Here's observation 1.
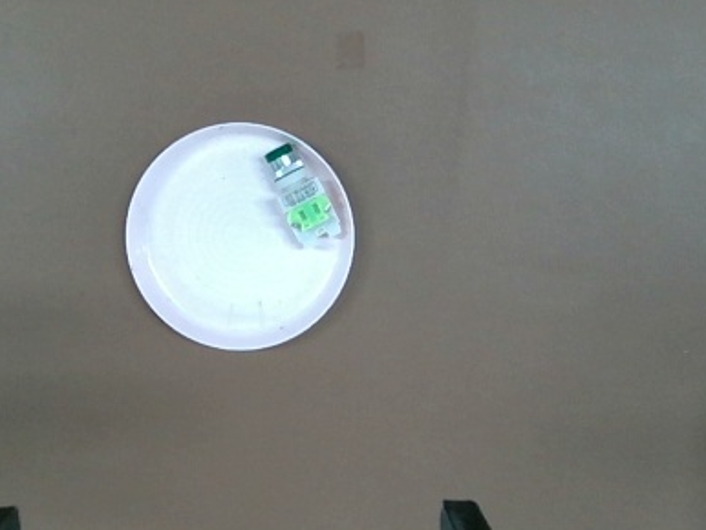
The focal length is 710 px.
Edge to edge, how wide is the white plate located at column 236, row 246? 187 millimeters
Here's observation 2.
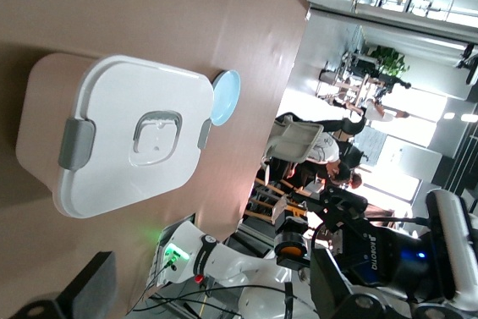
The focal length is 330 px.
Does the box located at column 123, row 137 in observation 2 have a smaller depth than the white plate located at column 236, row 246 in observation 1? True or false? True
